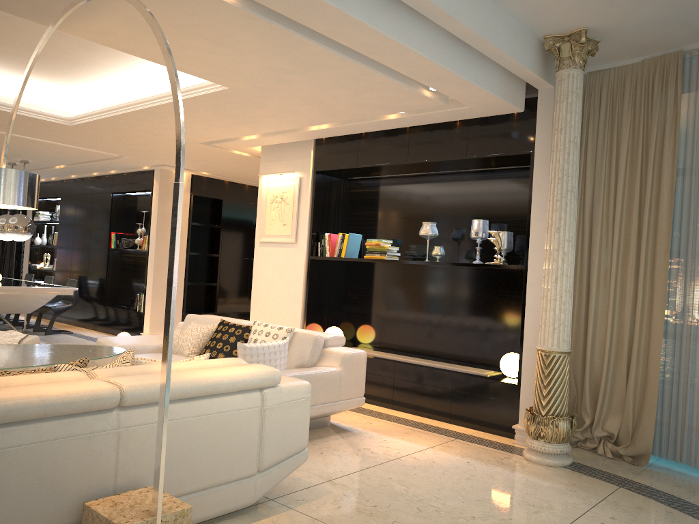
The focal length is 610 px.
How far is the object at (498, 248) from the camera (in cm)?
519.6
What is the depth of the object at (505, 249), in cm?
541.1
